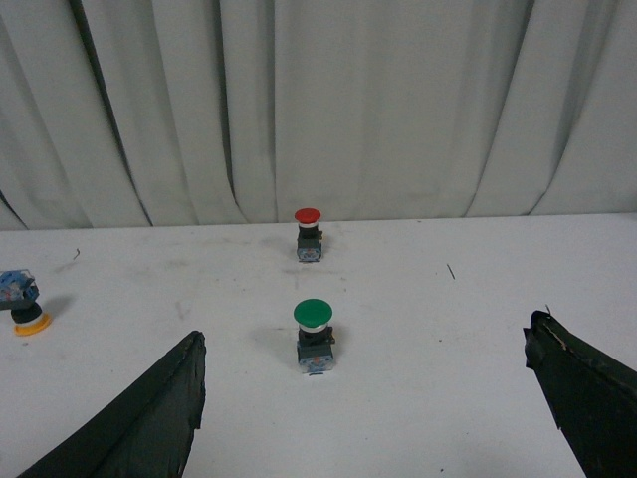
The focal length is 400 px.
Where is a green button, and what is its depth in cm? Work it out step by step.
Position in the image: (313, 313)
Edge pixels: (294, 313), (331, 313)
Apparent size = 331 - 294 = 37 px
Physical size ≈ 3.8 cm
Distance = focal length · physical size / apparent size = 400 · 3.8 / 37 = 41.1 cm
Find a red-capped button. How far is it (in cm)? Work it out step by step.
Position in the image: (309, 214)
Edge pixels: (295, 216), (319, 216)
Apparent size = 319 - 295 = 24 px
Physical size ≈ 3.6 cm
Distance = focal length · physical size / apparent size = 400 · 3.6 / 24 = 60.0 cm
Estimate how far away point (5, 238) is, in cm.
70.6
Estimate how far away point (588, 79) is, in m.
0.561
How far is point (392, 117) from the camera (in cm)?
59.3
